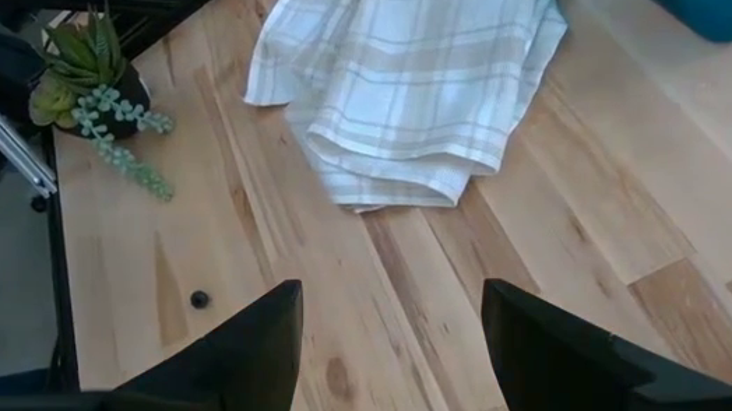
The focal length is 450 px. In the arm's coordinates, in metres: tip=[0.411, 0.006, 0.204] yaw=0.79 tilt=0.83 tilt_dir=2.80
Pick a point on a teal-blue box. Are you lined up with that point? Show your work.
Teal-blue box: pixel (727, 0)
Spot straight below the gripper: (511, 358)
Offset right in the image ≈ 0.147 m
Offset up in the image ≈ 0.190 m
Image right, in the arm's axes = (cos(yaw), sin(yaw)) = (cos(0.79), sin(0.79)) = (0.704, 0.710)
Image up, in the arm's axes = (-sin(yaw), cos(yaw)) = (-0.710, 0.704)
Move = offset right · image right + offset up · image up = 0.147 · (0.704, 0.710) + 0.190 · (-0.710, 0.704) = (-0.031, 0.238) m
Target = tip + move = (0.411, 0.006) + (-0.031, 0.238) = (0.380, 0.244) m
Length of the move = √((-0.031)² + 0.238²) = 0.240 m
Lined up (within 0.02 m)? 0.240 ≥ 0.02, so no
